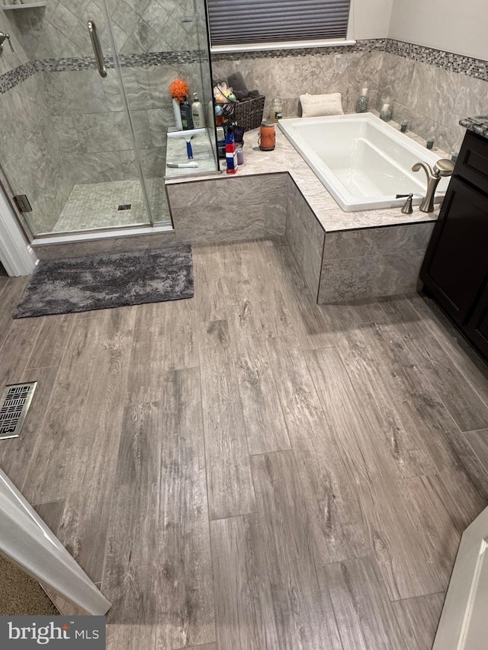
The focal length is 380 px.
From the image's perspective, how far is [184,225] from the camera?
2.66 meters

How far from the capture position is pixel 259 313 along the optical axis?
2.17 metres

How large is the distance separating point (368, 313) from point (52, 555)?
5.94ft

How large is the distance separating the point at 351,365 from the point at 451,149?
1.78 metres

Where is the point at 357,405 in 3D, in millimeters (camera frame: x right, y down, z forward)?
(495, 353, 1680)

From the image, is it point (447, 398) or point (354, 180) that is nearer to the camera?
point (447, 398)

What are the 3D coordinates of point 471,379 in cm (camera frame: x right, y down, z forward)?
(105, 25, 177)

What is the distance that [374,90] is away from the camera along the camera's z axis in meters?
3.25

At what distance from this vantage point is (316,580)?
3.96 feet

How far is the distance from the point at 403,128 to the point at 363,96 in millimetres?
555

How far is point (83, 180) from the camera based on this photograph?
334cm

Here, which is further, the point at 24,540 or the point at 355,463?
the point at 355,463

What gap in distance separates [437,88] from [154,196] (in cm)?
208

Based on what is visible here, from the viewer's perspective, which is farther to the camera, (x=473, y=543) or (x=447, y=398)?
(x=447, y=398)

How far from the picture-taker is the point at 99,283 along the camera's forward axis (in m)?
2.44

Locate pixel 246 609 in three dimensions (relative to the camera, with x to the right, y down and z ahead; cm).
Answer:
(1, 86, 116)

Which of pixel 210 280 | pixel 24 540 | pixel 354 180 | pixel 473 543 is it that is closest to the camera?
pixel 24 540

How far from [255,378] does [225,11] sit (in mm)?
2708

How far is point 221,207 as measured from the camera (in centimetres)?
260

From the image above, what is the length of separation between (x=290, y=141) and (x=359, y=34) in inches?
40.9

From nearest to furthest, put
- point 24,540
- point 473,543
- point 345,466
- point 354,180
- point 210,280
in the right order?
point 24,540 → point 473,543 → point 345,466 → point 210,280 → point 354,180

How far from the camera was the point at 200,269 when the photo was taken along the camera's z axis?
2.52 metres

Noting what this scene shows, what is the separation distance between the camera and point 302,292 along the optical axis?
2291 mm
